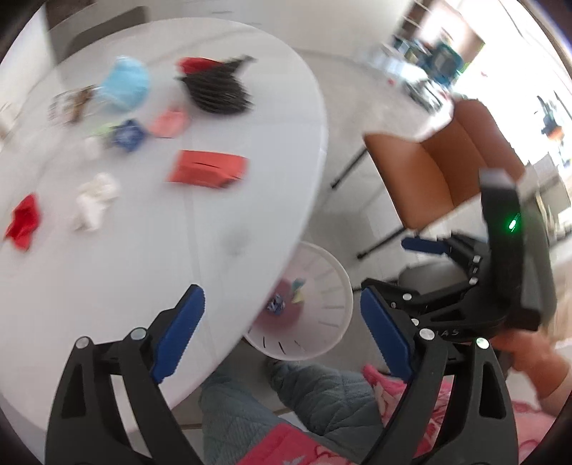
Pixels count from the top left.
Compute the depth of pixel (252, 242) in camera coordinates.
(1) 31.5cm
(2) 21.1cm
2
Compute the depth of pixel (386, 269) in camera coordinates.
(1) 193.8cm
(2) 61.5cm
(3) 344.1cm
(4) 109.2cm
4
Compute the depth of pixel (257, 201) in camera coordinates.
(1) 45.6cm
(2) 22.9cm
2
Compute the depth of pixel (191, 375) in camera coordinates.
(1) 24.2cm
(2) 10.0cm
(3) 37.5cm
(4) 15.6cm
4
